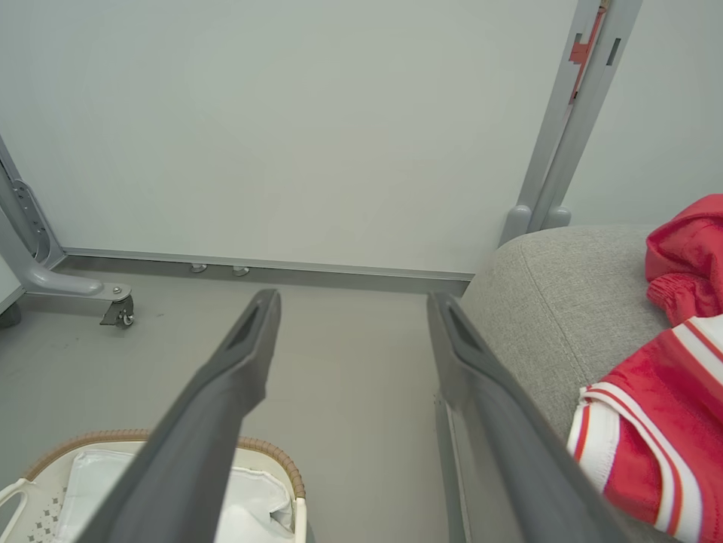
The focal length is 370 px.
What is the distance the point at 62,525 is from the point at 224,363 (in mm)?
480

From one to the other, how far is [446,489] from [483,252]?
42.0 cm

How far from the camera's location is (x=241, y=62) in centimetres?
54.1

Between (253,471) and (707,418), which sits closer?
(707,418)

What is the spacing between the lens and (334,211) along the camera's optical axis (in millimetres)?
691

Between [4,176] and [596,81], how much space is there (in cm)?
104.0

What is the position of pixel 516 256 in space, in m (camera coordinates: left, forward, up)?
(-0.163, 0.399, 0.016)

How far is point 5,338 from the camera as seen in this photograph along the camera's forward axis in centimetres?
66.3

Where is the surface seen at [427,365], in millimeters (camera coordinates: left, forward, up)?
(-117, 668, -168)

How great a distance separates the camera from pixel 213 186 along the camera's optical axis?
669 millimetres

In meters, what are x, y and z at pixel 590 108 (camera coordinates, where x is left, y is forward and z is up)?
(-0.347, 0.569, 0.246)

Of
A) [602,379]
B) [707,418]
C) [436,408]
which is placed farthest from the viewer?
[436,408]

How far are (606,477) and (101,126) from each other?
0.795 m

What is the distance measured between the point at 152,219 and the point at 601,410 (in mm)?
772

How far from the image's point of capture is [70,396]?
0.578 metres

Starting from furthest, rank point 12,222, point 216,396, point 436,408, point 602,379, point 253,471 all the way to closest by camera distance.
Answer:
point 12,222 > point 436,408 > point 253,471 > point 602,379 > point 216,396

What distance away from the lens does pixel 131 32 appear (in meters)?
0.516

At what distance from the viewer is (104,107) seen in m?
0.585

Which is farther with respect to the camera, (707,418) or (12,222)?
(12,222)

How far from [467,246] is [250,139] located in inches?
17.42

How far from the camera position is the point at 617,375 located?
0.241 meters

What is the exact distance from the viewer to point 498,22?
0.505 m

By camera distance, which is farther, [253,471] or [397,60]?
[397,60]
